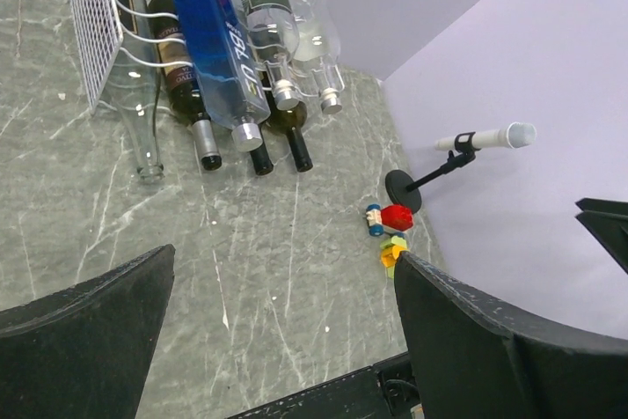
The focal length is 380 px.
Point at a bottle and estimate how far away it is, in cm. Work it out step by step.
Location: (215, 36)
Endpoints: (197, 78), (254, 60)
Size in the image = sqrt((254 - 197)^2 + (78 - 60)^2) = 60 px
True size ≈ 7.8 cm
Distance = focal length * true size / size in the image = 380 * 7.8 / 60 = 49.4 cm
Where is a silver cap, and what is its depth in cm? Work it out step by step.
Location: (246, 133)
Endpoints: (243, 123), (251, 150)
Size in the image = sqrt((251 - 243)^2 + (150 - 123)^2) = 28 px
True size ≈ 3.4 cm
Distance = focal length * true size / size in the image = 380 * 3.4 / 28 = 46.1 cm
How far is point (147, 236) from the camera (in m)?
0.488
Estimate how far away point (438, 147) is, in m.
0.867
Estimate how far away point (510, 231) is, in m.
0.834
